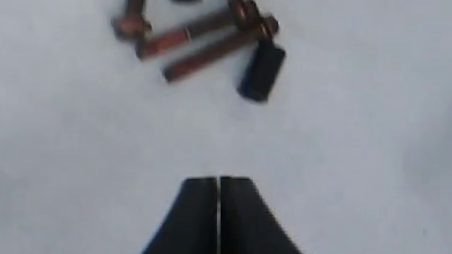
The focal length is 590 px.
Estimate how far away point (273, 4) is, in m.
0.340
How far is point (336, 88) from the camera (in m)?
0.361
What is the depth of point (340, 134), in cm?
36.2
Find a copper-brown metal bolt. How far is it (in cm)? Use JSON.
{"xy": [265, 30], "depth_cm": 31.6}
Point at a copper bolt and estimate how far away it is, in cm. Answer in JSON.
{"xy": [241, 12], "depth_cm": 31.2}
